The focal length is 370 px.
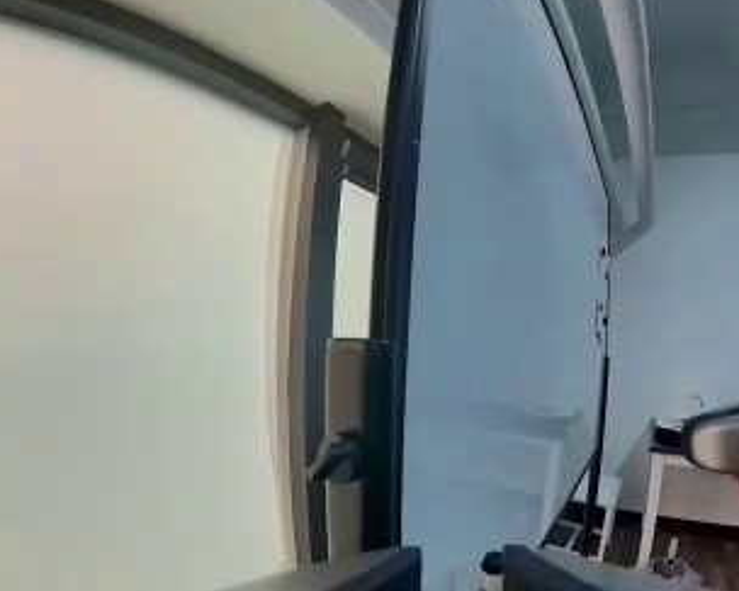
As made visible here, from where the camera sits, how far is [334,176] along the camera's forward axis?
105.9 centimetres

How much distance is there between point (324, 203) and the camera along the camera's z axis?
103.0 cm

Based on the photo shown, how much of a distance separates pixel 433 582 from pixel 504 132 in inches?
15.40

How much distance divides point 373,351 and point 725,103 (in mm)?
3028

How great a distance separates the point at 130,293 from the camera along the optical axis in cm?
73.0

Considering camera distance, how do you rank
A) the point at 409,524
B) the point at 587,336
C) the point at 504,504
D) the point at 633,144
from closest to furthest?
the point at 409,524, the point at 504,504, the point at 587,336, the point at 633,144

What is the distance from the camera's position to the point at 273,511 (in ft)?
3.025

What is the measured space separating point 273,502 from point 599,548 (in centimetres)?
166.6

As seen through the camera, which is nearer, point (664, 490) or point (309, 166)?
point (309, 166)

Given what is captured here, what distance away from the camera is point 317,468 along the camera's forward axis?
0.517ft

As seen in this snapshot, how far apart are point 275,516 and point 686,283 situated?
2399 millimetres

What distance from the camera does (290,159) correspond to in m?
1.047

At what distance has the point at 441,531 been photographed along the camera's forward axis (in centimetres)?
21.9

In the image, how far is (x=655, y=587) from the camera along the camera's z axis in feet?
0.143

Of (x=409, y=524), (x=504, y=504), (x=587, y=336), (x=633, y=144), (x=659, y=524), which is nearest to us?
(x=409, y=524)

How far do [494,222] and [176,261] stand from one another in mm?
734

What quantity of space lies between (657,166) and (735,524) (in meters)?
2.386

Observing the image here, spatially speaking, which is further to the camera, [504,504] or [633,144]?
[633,144]

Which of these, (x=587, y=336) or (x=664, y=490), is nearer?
(x=587, y=336)

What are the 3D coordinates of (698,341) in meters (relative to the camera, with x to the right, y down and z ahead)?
(1.887, 0.191, 1.593)

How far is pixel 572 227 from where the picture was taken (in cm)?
60.1

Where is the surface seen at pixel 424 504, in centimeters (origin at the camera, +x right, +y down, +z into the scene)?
(3.0, 13.0, 20.4)

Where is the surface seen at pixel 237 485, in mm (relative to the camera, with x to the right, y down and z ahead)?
(-354, 462, 855)
